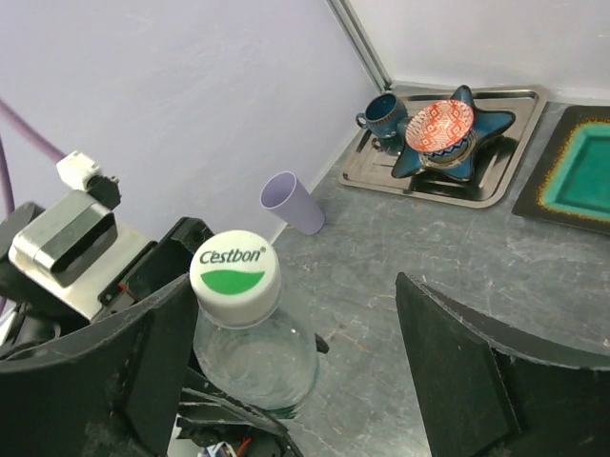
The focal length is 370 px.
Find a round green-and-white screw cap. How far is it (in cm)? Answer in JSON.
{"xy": [235, 276], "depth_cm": 12.9}
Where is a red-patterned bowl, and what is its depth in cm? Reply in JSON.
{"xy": [438, 127], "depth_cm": 68.8}
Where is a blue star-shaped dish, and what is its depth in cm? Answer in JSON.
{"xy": [491, 122], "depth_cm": 62.4}
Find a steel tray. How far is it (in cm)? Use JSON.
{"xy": [519, 109], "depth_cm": 64.7}
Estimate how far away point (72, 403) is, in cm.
6.5
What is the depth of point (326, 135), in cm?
91.3
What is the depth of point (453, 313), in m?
0.099
